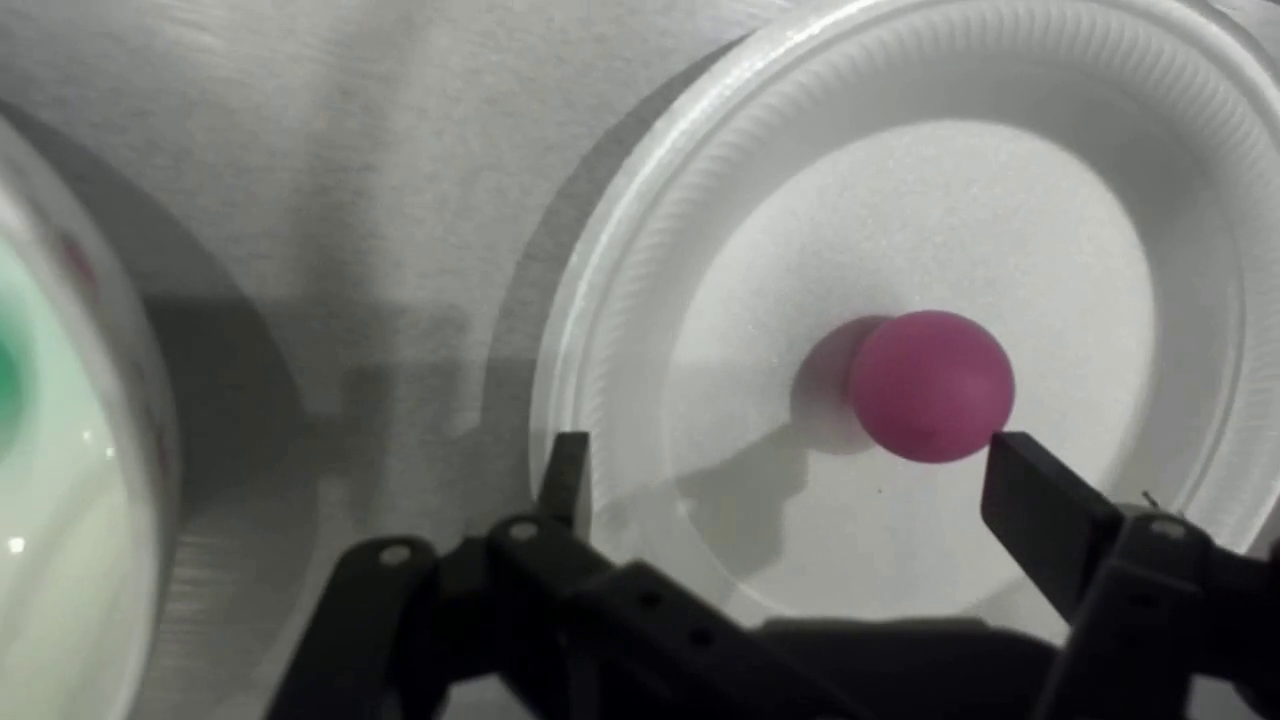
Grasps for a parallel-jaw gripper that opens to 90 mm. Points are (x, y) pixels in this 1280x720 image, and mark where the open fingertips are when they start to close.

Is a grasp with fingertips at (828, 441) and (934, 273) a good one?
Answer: Yes

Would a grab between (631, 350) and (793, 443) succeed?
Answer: No

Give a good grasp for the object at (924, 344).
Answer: [[762, 380], [1030, 359]]

